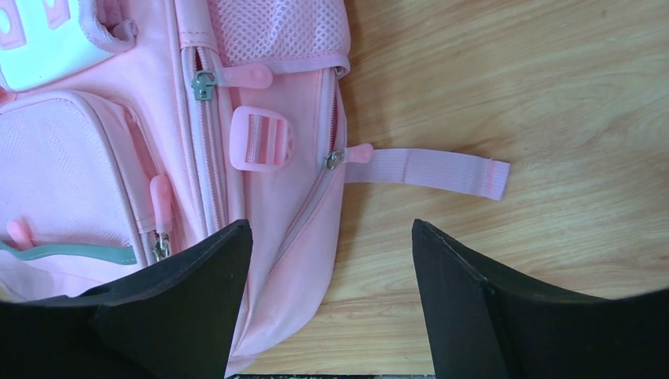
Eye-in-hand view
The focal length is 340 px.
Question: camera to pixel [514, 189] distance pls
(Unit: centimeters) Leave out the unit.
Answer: 22.3

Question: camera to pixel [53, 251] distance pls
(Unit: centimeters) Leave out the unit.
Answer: 23.1

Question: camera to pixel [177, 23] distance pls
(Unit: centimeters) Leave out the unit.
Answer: 15.9

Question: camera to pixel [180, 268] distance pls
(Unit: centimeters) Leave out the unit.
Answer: 9.0

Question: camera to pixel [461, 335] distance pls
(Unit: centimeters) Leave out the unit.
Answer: 9.1

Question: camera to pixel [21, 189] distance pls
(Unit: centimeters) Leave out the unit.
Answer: 23.4

